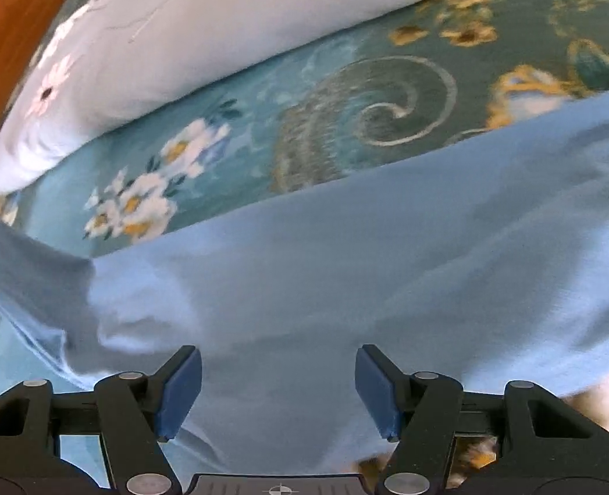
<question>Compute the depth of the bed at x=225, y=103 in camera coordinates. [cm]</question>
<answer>The depth is 40.9 centimeters.</answer>
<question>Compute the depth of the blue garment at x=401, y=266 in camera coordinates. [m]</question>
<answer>The depth is 0.236 meters.</answer>
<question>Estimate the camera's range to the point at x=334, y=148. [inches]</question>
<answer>Close to 12.3 inches.</answer>
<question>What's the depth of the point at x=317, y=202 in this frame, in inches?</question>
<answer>11.1 inches or so.</answer>
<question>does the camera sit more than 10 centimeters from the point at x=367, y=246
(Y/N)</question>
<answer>Y.</answer>
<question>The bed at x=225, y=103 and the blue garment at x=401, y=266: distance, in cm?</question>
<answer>It comes to 26.5 centimeters.</answer>
